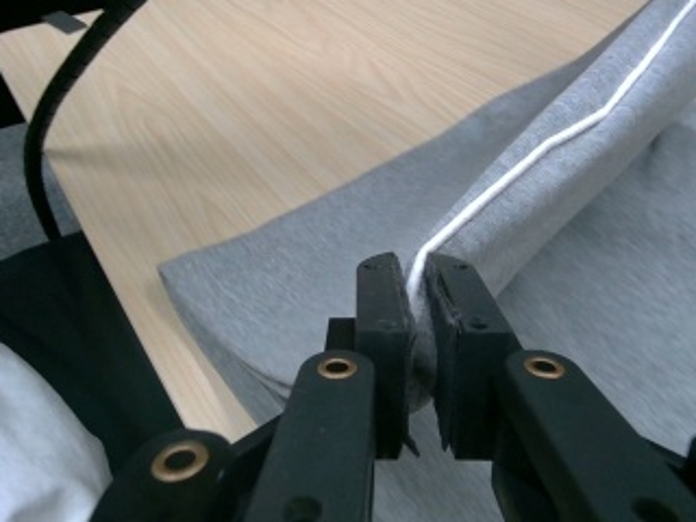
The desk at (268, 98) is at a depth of 0.372 m.
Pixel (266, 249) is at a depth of 0.271 m.
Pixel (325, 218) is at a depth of 0.285 m.
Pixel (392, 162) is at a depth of 0.318 m.
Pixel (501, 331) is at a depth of 0.076 m.
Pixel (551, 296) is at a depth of 0.243 m.
